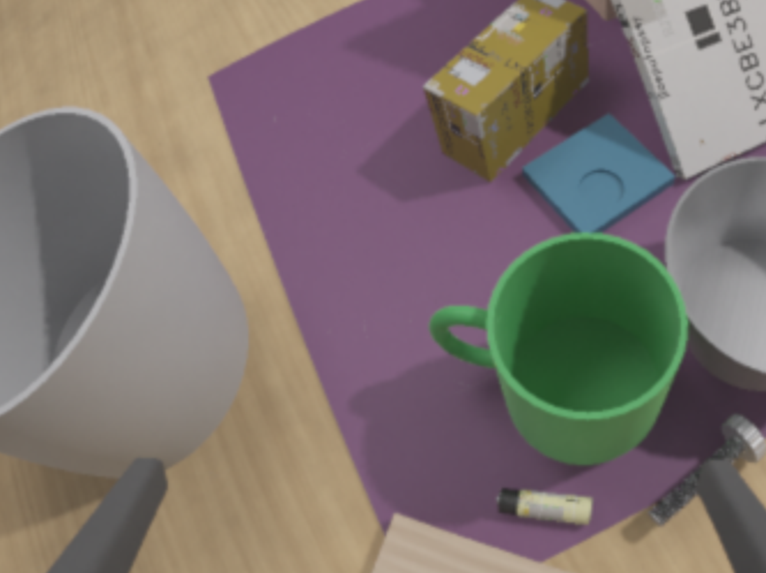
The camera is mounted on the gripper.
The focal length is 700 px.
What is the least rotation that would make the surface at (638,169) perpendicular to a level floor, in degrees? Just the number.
90

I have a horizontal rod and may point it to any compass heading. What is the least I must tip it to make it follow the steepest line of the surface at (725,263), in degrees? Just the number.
0

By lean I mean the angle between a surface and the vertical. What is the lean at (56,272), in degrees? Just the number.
6

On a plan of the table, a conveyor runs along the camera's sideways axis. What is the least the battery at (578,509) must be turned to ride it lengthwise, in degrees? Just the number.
12

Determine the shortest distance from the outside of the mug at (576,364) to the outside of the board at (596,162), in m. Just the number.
0.048

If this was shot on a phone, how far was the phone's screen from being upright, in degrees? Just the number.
60

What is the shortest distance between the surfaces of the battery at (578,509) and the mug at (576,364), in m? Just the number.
0.019

